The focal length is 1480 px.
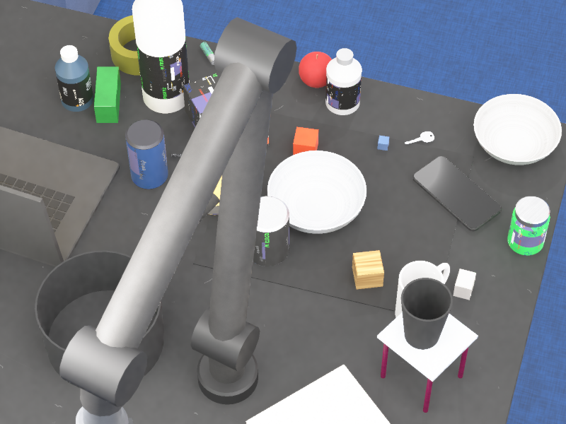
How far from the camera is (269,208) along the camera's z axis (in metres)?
2.460

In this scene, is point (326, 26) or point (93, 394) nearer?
point (93, 394)

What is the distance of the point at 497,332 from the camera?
244.8 centimetres

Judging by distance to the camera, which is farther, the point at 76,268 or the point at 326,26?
the point at 326,26

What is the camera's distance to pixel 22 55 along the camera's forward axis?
2.809m

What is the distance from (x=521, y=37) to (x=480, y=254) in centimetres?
150.9

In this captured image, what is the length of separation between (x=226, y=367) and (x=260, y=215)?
0.279 metres

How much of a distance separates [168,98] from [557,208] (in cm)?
72.5

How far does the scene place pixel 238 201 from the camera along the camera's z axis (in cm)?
205.4

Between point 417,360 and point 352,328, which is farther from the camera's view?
point 352,328

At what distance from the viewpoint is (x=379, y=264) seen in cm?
247.1

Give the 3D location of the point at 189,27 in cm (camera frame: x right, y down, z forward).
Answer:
(-25.0, -49.1, 394.3)

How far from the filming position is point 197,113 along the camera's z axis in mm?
2641

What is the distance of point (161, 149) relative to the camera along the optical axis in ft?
8.376

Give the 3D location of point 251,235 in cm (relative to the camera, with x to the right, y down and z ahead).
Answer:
(-4.5, 3.4, 211.2)

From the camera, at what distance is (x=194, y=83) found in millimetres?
2669

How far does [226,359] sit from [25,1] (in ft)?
3.237
